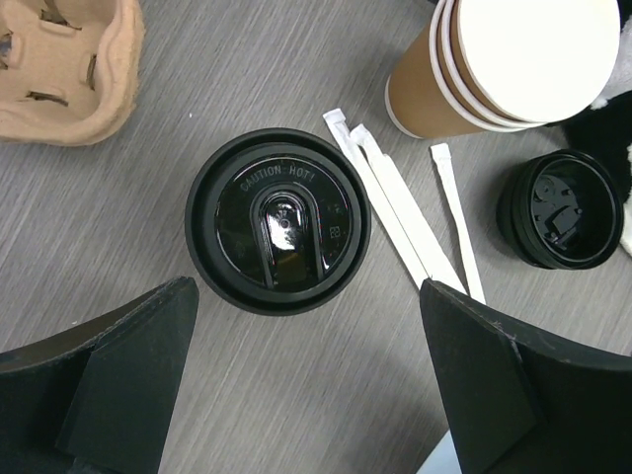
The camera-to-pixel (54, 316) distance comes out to 0.245 m.
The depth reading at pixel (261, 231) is 0.170 m.
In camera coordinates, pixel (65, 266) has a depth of 0.245 m.
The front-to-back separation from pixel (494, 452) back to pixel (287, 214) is 0.083 m.
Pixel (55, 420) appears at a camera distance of 0.067 m.
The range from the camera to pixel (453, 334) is 0.115 m.
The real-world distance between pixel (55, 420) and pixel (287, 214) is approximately 0.119 m.
